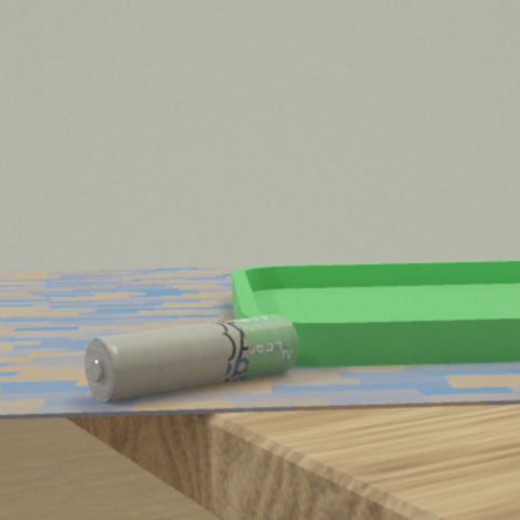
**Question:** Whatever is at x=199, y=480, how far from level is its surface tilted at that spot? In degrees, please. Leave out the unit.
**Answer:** 90

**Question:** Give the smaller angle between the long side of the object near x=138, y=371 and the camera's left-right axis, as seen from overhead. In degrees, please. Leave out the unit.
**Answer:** 36

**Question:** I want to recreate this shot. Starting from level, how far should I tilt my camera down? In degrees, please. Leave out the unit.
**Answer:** 6

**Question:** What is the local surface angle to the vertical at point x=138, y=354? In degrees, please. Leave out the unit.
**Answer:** 30

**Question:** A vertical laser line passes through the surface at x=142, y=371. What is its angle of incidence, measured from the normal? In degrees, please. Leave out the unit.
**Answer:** 90

